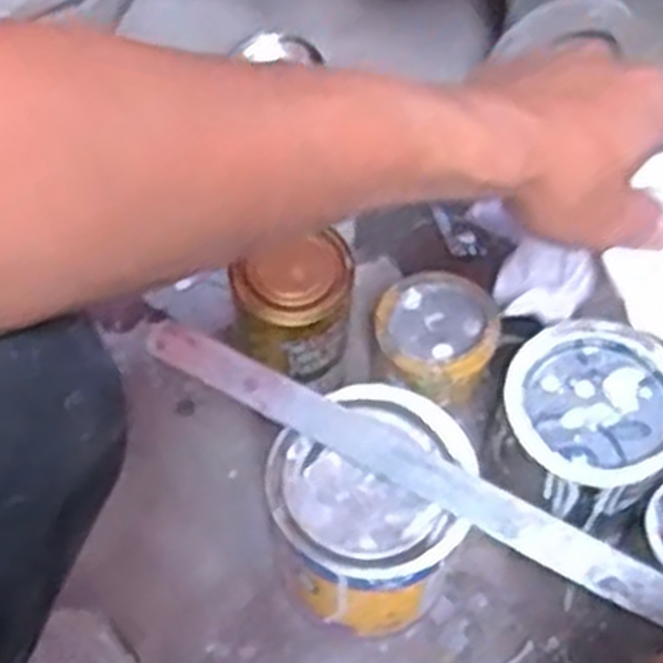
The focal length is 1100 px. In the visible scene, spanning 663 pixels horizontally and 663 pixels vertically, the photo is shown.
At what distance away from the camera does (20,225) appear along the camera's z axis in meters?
0.272

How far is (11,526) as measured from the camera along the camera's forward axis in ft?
0.998

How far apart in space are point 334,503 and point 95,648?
6.82 inches

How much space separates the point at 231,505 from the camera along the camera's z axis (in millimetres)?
702

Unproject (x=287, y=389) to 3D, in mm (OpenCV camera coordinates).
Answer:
(-24, 32, 583)

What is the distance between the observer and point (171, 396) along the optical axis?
2.409 ft

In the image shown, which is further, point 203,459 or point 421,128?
point 203,459

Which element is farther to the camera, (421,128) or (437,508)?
(437,508)

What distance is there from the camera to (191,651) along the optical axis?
64.8cm

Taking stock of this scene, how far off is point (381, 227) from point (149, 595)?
312mm

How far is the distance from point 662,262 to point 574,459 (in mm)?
152

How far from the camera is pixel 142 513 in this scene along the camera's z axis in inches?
27.39

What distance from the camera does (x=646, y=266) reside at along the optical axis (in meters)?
0.482

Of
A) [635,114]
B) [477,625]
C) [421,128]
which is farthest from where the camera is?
[477,625]

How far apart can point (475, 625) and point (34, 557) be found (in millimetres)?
401

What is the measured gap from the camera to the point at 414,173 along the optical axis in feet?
1.182

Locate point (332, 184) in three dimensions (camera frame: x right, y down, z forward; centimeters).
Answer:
(0.0, -4.5, 34.6)

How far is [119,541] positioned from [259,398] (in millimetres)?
176

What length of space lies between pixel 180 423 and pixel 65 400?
41.6 centimetres

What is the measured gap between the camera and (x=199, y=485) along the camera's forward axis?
70.8cm

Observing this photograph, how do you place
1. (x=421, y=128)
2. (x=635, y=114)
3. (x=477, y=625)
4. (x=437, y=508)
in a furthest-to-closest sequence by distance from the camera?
(x=477, y=625) → (x=437, y=508) → (x=635, y=114) → (x=421, y=128)

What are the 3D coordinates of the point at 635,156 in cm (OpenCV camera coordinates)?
(10.9, -6.2, 41.4)
